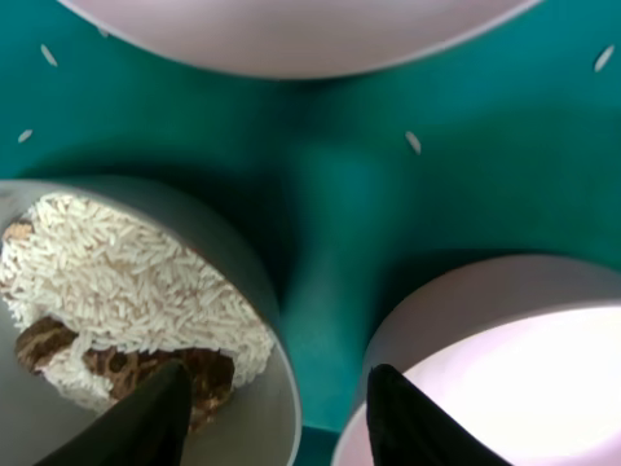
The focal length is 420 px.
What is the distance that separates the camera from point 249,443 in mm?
127

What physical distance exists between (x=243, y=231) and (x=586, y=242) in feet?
0.342

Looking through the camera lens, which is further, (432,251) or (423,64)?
(432,251)

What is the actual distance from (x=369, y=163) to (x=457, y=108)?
0.028 metres

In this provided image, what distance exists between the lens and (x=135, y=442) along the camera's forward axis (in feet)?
0.198

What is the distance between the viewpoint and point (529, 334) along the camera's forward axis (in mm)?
128

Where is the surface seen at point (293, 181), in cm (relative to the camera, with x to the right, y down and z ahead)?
(-0.6, -1.5, 12.8)

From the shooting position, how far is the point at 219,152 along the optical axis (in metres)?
0.125

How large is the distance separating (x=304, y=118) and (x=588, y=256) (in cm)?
9.6

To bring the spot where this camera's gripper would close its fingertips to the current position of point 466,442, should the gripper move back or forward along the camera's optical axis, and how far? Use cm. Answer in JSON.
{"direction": "back", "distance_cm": 3.2}

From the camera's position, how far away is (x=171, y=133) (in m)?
0.124

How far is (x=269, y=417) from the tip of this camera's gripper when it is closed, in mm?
37

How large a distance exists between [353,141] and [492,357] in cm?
7.8

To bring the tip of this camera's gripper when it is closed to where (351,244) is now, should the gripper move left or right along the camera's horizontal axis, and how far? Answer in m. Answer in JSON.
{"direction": "right", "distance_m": 0.021}

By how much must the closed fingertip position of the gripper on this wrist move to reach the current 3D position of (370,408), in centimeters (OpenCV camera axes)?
(2.1, 0.5, 0.0)

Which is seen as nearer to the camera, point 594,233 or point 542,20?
point 542,20

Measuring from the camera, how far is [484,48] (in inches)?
4.42

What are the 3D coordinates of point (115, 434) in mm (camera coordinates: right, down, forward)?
(-29, 30, 59)

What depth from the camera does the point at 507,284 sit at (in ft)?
0.369

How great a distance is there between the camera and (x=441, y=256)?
135 millimetres

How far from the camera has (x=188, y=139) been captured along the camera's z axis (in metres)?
0.124

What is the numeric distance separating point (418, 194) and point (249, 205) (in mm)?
51

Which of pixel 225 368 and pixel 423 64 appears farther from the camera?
pixel 225 368

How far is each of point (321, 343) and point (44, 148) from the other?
0.370 feet

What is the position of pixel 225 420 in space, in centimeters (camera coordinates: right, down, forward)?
(-2.8, 6.2, 13.8)
